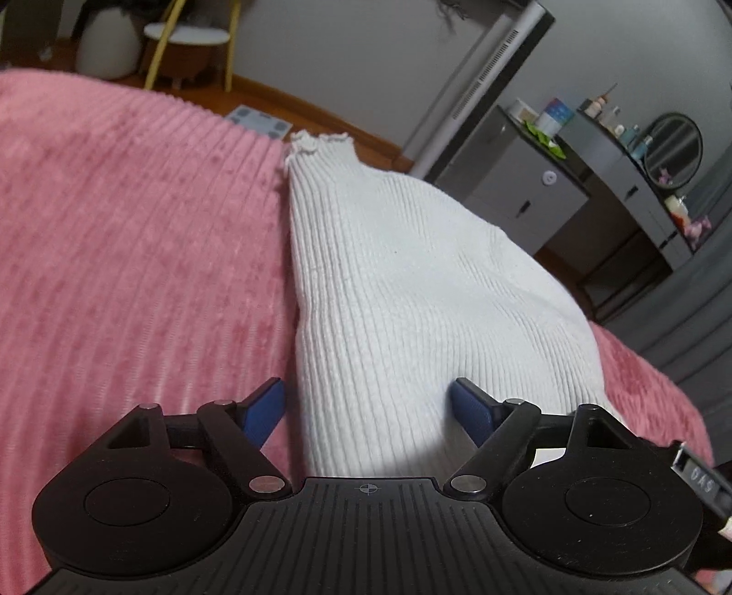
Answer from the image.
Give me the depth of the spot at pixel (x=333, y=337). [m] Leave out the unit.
0.142
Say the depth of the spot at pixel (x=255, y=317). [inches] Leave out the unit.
6.4
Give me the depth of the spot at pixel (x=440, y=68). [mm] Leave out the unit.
1233
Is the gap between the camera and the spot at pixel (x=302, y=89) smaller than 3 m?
yes
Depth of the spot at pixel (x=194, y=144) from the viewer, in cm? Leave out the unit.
21.3
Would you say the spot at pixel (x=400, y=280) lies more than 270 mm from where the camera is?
no
